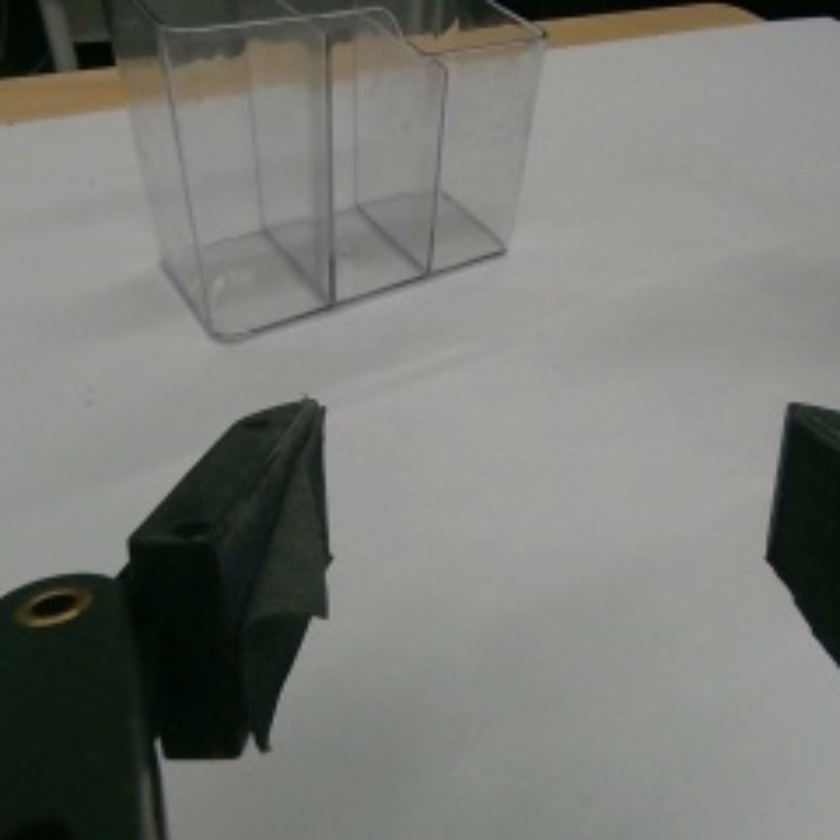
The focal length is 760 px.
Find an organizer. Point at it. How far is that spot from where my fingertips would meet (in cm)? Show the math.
Where the fingertips would meet: pixel (541, 471), depth ≈ 11.4 cm
Organizer: pixel (334, 113), depth ≈ 22.3 cm
Forward = object depth - fingertip depth = 22.3 - 11.4 = 10.9 cm
Right of the fingertips ≈ -5.2 cm
Down from the fingertips ≈ -9.8 cm
Straight-line distance = √(forward² + right² + down²) = √(10.9² + (-5.2)² + (-9.8)²) = 15.6 cm
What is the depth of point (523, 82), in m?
0.26
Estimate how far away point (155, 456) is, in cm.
22.0
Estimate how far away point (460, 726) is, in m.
0.18
